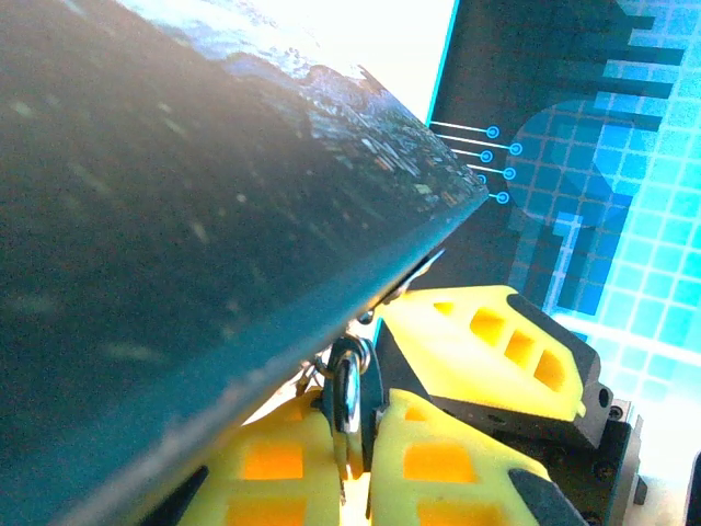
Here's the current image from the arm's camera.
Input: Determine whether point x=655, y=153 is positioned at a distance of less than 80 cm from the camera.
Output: yes
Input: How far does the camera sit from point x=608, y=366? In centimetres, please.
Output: approximately 60.3 cm
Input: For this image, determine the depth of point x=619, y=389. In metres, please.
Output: approximately 0.599 m
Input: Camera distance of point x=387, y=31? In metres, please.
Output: approximately 0.399 m
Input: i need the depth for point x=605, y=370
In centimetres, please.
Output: approximately 60.4 cm
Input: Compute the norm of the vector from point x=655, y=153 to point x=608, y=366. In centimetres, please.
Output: approximately 30.0 cm
